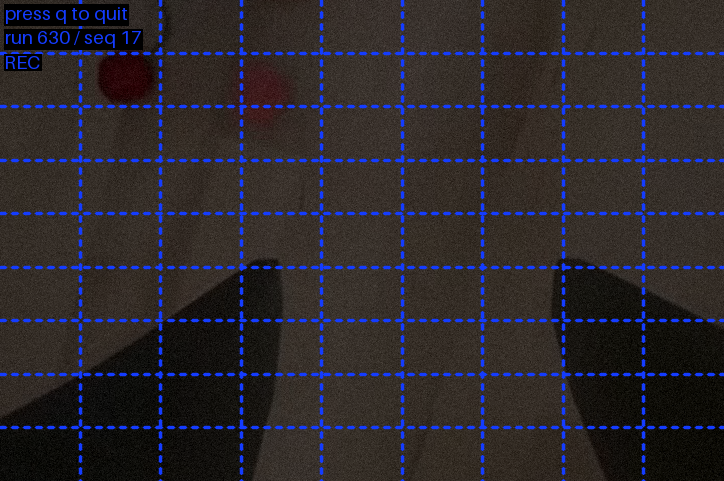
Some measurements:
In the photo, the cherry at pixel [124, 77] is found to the left of the gripper.
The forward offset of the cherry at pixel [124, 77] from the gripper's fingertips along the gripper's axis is 0.204 metres.
